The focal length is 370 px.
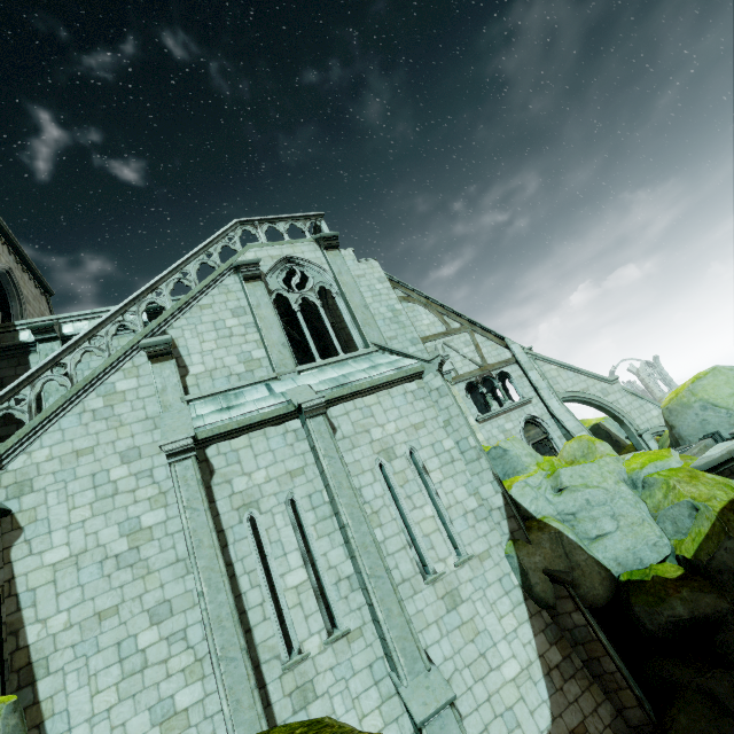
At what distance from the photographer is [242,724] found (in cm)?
634

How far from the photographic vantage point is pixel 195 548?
7.34 meters

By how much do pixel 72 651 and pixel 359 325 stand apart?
10.4 m

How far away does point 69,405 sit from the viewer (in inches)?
367

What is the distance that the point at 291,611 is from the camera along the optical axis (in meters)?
7.72

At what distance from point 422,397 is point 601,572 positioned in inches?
244

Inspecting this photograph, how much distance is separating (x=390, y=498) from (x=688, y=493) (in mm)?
6992

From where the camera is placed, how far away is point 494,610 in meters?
8.73

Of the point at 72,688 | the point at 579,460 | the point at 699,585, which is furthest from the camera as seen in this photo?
the point at 579,460

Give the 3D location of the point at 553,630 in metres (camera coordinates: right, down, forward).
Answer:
(4.45, 6.29, 8.77)

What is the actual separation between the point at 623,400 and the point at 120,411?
21862 mm

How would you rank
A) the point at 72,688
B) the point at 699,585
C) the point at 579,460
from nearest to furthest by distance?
the point at 72,688
the point at 699,585
the point at 579,460

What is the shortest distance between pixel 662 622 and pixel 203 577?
375 inches

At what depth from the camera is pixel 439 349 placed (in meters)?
17.6

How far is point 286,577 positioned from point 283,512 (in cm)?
134

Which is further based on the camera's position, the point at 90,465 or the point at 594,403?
the point at 594,403

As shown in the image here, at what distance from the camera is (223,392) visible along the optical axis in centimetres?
1016

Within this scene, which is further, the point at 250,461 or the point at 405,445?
the point at 405,445

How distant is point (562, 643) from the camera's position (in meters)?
8.64

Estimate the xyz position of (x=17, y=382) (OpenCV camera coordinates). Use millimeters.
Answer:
(-8661, 384, 9102)

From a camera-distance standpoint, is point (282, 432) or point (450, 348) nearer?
point (282, 432)

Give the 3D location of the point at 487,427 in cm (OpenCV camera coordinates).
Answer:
(534, 266, 1620)

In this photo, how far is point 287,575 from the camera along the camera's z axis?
8.01 metres
